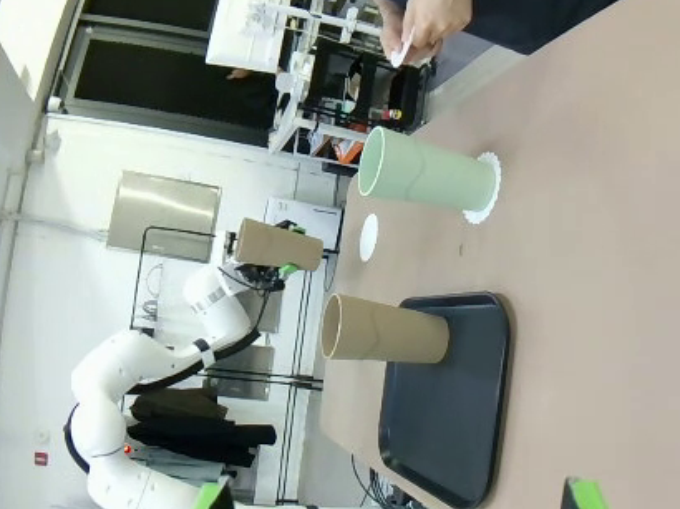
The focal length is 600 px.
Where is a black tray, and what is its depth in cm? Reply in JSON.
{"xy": [442, 410], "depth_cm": 78.9}
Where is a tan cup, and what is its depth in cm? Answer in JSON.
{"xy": [360, 330], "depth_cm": 74.2}
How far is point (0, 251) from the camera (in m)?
3.809
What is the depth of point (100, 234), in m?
4.238
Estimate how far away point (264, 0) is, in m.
3.024
